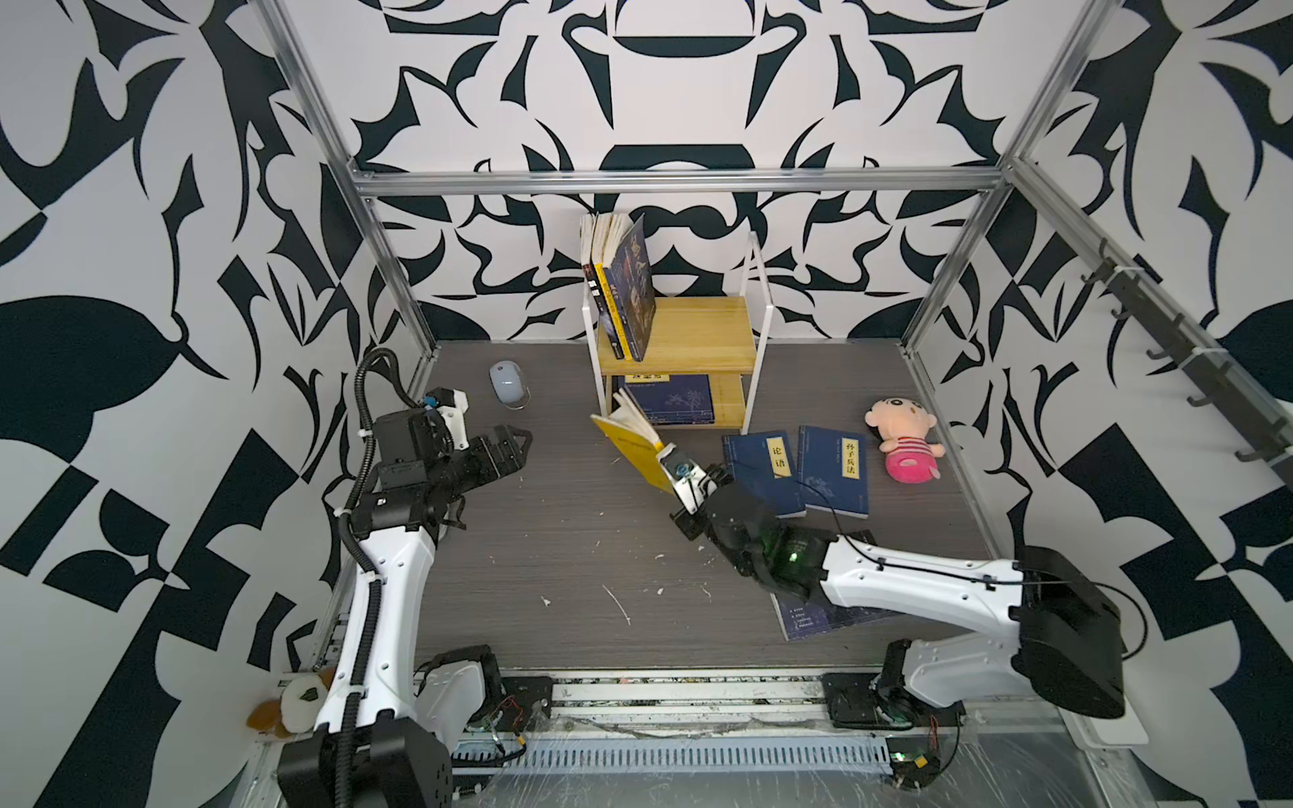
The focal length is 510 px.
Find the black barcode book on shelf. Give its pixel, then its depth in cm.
(587, 222), 84.7 cm
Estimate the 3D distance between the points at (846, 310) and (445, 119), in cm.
93.7
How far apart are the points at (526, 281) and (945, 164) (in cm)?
87.5
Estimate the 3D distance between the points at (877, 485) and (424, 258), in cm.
106.3
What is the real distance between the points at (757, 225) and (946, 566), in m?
0.77
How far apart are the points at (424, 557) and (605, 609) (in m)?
0.42
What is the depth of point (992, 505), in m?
1.01
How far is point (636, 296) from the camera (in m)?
0.89
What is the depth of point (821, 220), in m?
1.06
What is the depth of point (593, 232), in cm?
82.6
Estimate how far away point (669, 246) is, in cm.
109.7
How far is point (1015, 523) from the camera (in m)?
0.95
